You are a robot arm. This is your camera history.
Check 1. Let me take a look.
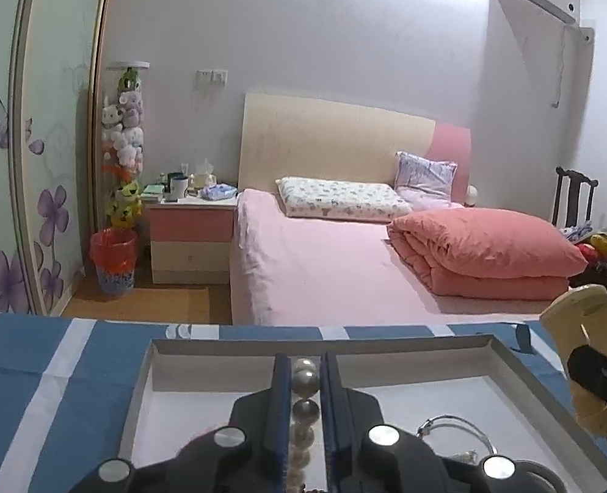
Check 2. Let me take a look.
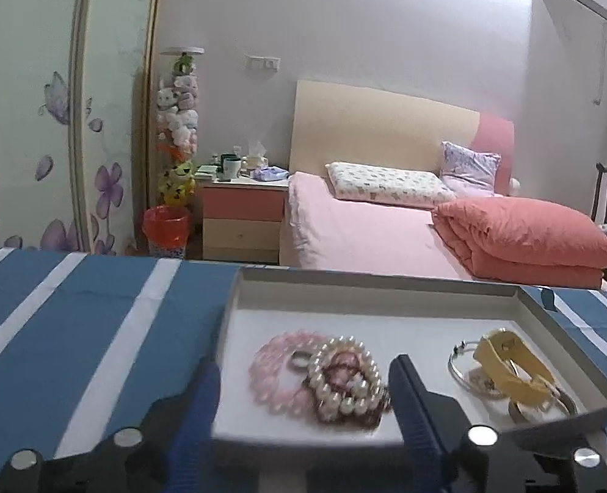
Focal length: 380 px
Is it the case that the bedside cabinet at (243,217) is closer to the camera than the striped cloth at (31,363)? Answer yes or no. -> No
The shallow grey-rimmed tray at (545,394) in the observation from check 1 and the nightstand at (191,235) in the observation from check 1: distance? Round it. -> Around 1.8 m
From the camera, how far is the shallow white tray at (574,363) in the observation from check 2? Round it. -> Around 0.3 m
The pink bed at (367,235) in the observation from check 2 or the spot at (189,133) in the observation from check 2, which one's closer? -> The pink bed at (367,235) in the observation from check 2
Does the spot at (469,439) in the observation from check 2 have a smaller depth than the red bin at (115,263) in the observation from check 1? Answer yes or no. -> Yes
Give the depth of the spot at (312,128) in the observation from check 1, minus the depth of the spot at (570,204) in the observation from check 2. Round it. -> -0.4 m
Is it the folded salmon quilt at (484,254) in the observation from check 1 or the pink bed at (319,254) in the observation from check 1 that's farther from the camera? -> The pink bed
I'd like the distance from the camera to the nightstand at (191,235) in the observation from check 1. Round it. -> Around 1.8 m
